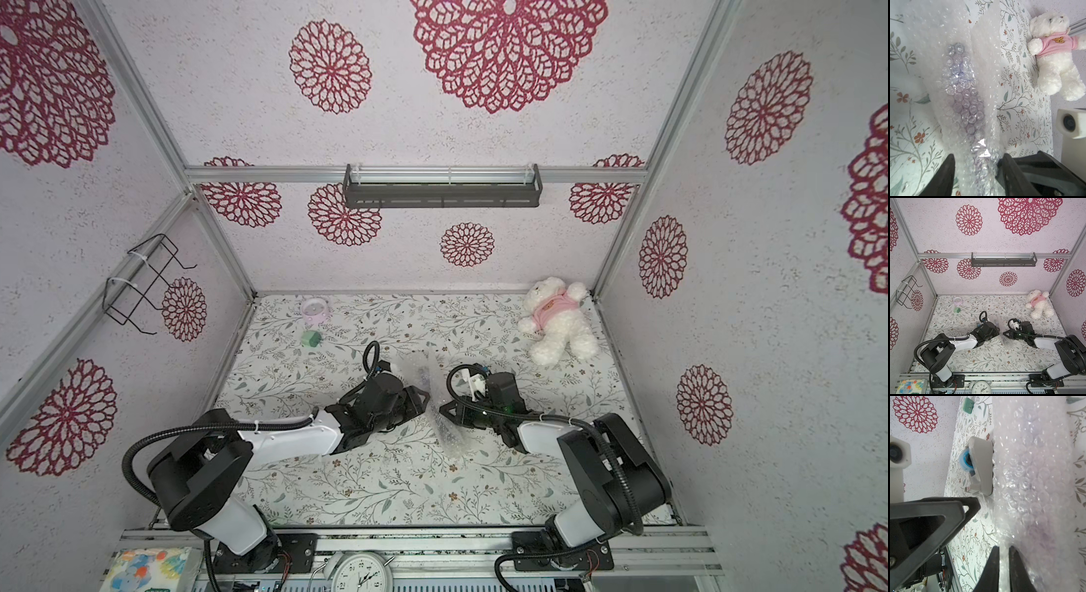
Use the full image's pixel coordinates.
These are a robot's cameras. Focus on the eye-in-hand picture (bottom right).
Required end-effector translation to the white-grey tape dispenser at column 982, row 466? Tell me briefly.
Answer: Head 48 millimeters to the left, 23 millimeters up and 163 millimeters forward.
